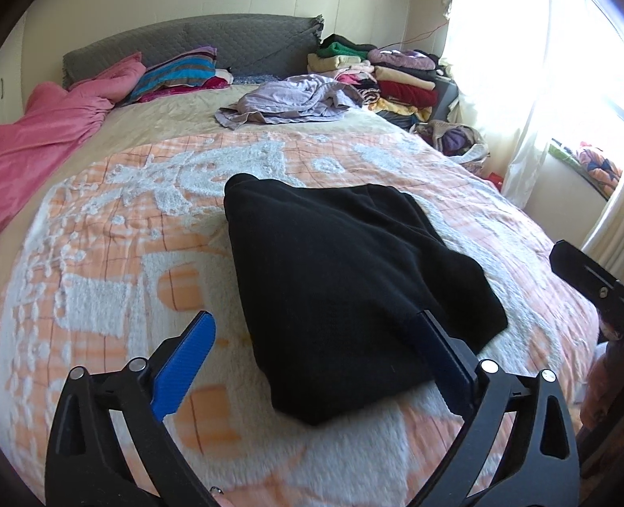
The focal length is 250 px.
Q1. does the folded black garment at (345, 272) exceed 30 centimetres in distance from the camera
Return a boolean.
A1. false

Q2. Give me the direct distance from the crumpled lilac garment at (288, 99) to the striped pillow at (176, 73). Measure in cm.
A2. around 104.5 centimetres

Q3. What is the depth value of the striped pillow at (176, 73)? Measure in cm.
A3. around 104.0 centimetres

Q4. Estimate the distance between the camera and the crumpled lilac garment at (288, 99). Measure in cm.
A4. around 66.3 centimetres

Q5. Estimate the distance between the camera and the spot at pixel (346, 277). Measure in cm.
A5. around 15.0 centimetres

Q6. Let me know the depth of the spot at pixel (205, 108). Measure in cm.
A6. around 77.0 centimetres

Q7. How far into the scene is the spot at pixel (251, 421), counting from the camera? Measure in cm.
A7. around 13.3 centimetres

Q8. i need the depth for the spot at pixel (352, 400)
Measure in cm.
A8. around 10.9 centimetres

